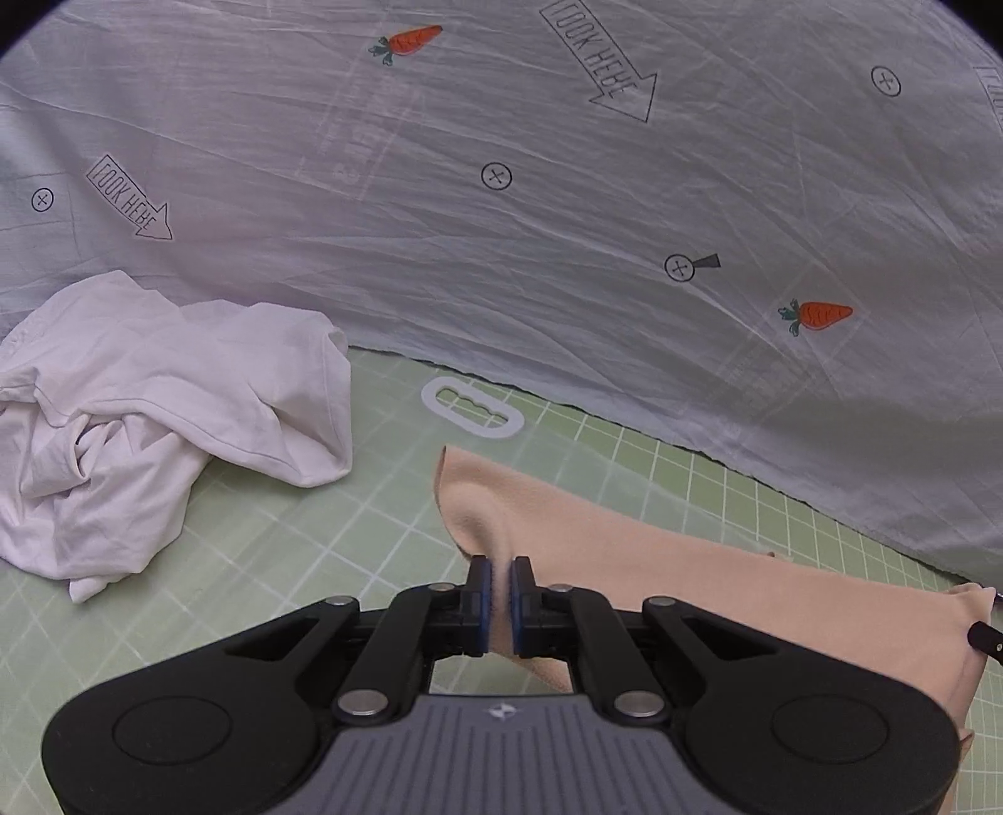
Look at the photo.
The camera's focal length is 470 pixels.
the white handle cut-out located at (513, 417) measured length:
10.0 centimeters
deeper of the white garment located at (123, 389) and the white handle cut-out located at (513, 417):
The white handle cut-out
